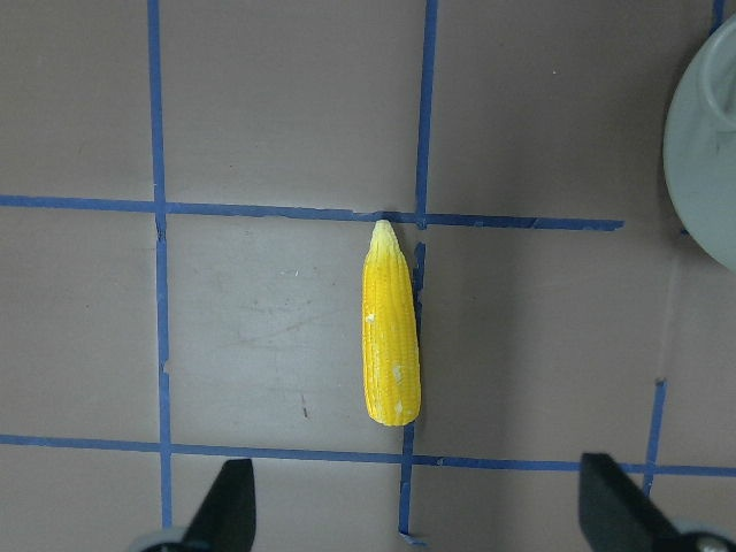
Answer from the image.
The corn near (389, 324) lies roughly 11.6 inches from the fingertips.
